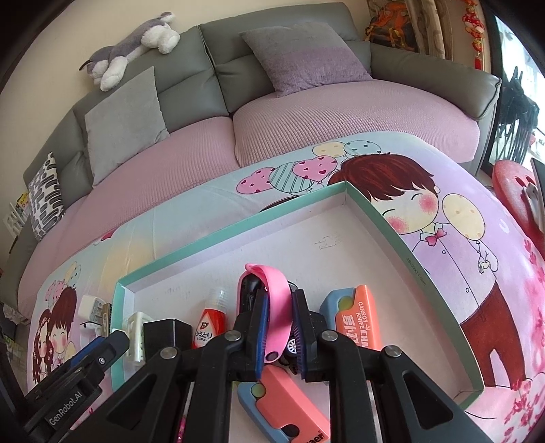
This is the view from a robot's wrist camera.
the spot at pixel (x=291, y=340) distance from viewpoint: 12 cm
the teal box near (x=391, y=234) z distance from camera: 16 cm
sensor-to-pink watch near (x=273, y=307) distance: 11 cm
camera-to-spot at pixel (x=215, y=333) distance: 15 cm
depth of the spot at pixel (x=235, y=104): 73 cm
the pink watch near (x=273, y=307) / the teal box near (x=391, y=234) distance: 12 cm
